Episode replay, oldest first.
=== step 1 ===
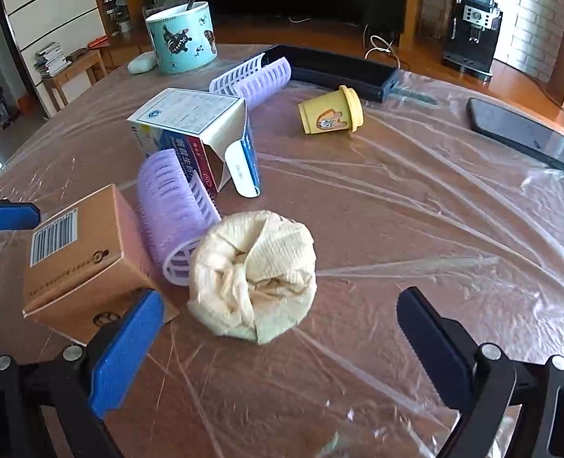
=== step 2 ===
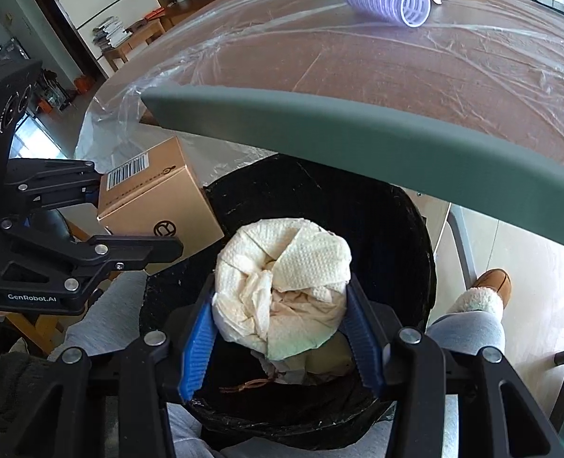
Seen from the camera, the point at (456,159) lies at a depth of 9.6 cm.
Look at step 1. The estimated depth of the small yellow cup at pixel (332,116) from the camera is 19.1 cm.
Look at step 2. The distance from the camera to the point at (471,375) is 6.2 cm.
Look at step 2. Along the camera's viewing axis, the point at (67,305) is 10.5 cm out.
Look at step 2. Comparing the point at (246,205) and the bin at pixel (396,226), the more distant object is the point at (246,205).
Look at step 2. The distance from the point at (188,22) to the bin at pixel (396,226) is 39.4 cm.
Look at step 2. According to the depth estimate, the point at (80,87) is 273.6 cm from the camera.
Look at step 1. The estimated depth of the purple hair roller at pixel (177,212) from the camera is 12.3 cm.
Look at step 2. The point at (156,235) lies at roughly 15.4 cm from the camera.
